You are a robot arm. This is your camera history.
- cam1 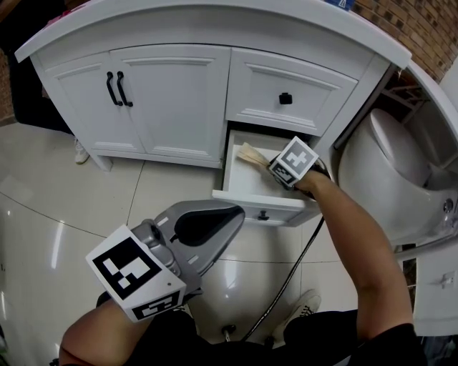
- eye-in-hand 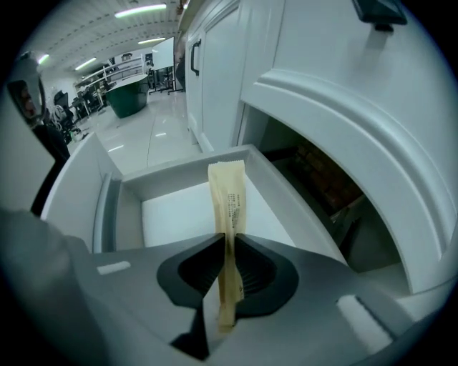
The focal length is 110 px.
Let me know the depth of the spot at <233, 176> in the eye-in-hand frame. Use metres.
0.125

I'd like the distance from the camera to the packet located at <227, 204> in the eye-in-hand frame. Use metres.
0.114

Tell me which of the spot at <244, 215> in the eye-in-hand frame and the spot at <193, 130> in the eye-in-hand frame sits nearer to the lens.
spot at <244, 215> in the eye-in-hand frame

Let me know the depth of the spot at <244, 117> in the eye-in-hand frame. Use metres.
0.156

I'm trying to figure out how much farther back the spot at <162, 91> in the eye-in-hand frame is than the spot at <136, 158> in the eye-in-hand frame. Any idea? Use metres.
1.913

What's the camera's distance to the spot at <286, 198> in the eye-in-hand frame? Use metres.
0.143

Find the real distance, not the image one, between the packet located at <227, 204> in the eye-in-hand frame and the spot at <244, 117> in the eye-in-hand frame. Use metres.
0.136

